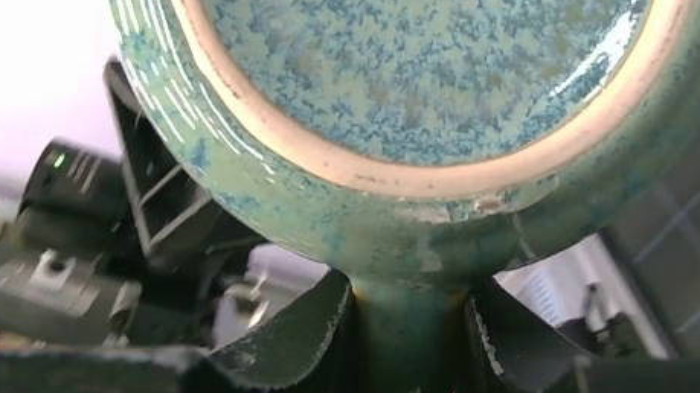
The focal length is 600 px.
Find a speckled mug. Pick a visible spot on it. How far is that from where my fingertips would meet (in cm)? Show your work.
Where the fingertips would meet: pixel (410, 250), depth ≈ 14.9 cm
Speckled mug: pixel (424, 37), depth ≈ 7.9 cm
Ahead = object depth − fingertip depth = 7.9 − 14.9 = -7.0 cm
Right of the fingertips ≈ 0.3 cm
Down from the fingertips ≈ -3.7 cm
Straight-line distance = √(ahead² + right² + down²) = √((-7.0)² + 0.3² + (-3.7)²) = 7.9 cm
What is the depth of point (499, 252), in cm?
8.6
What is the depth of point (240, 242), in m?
0.287
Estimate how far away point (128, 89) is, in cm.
27.2
